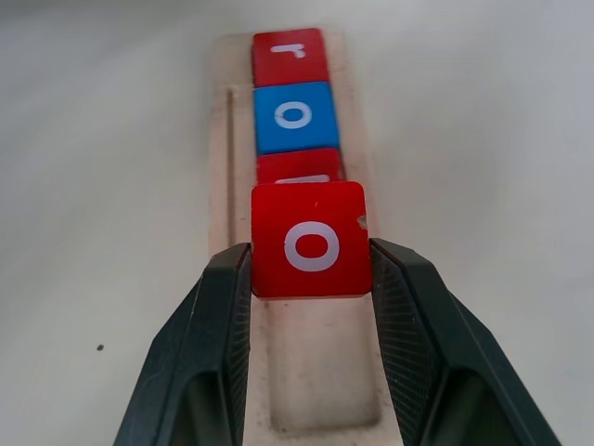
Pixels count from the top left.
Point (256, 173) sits 13.8 cm from the camera.
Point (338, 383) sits 12.1 cm from the camera.
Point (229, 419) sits 6.4 cm from the camera.
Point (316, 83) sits 15.3 cm from the camera.
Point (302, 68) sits 15.7 cm from the camera.
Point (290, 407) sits 12.0 cm from the camera.
